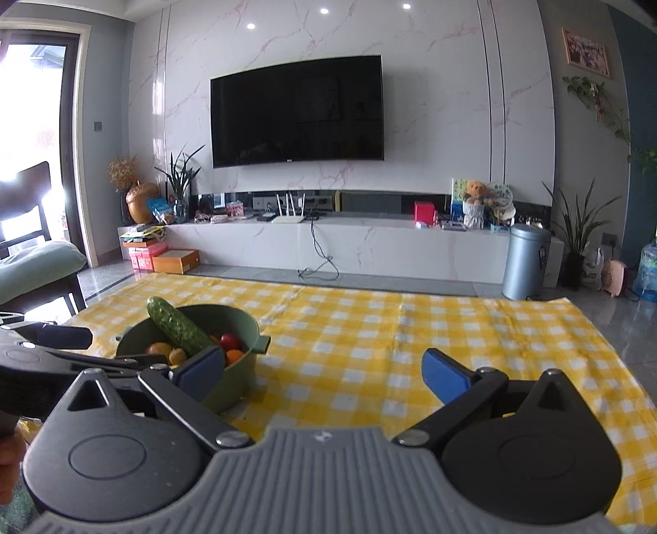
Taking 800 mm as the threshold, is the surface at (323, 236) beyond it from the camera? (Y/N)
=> Y
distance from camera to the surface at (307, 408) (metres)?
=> The camera is 0.358 m from the surface at (307, 408).
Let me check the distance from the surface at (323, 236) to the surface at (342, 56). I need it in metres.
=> The distance is about 1.230 m.
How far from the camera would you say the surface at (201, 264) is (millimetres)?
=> Looks like 2170 mm.
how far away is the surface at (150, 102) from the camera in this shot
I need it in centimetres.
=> I'd say 207.4 cm.
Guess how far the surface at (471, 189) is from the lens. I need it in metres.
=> Depth: 1.714 m.
